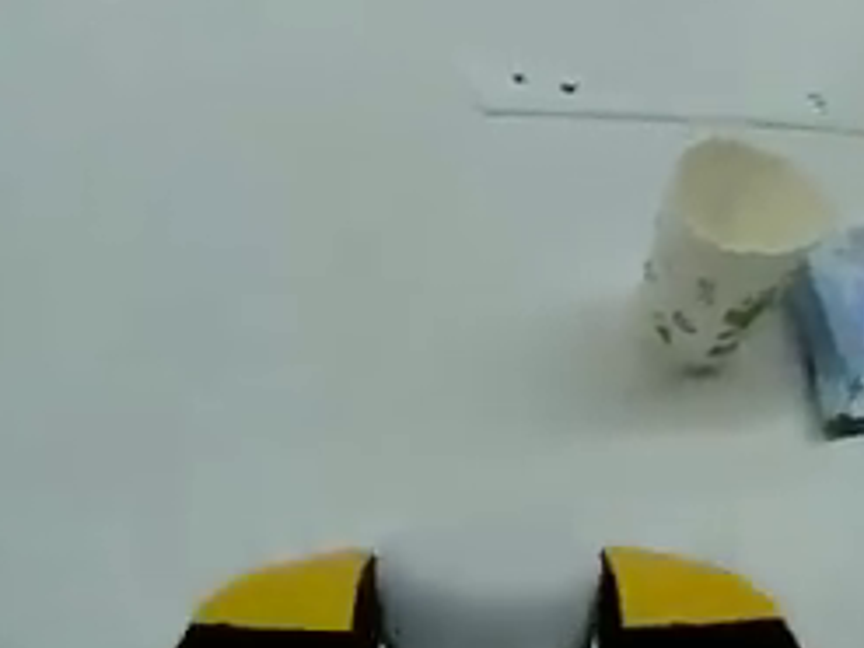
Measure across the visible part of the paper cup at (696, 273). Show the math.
True size ≈ 9.3 cm
Endpoints: (652, 337), (779, 156)
Size in pixels = √((779 - 652)² + (337 - 156)²) = 221 px
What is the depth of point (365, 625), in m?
0.088
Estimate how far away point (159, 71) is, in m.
0.428
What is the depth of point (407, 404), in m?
0.280
